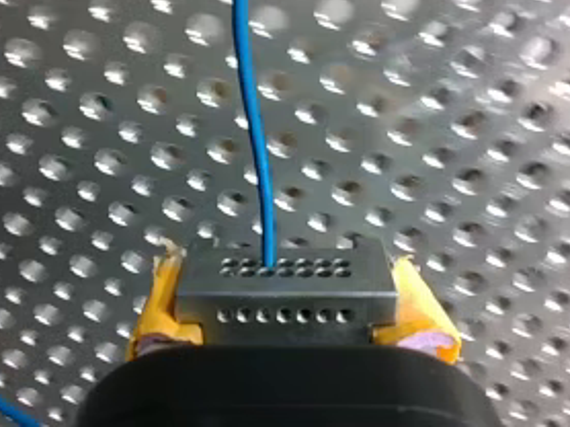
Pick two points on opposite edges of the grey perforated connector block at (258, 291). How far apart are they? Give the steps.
True size: about 4.1 cm
Opposite edges: (177, 291), (394, 291)
Size in pixels = 394 - 177 = 217 px
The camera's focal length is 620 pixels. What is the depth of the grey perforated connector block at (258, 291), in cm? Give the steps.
Depth = focal length * true size / size in pixels = 620 * 4.1 / 217 = 11.7 cm
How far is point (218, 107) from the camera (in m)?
0.202
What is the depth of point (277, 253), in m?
0.127
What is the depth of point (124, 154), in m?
0.212
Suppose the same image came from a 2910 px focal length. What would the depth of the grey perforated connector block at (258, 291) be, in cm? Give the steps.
Depth = focal length * true size / size in pixels = 2910 * 4.1 / 217 = 55.0 cm
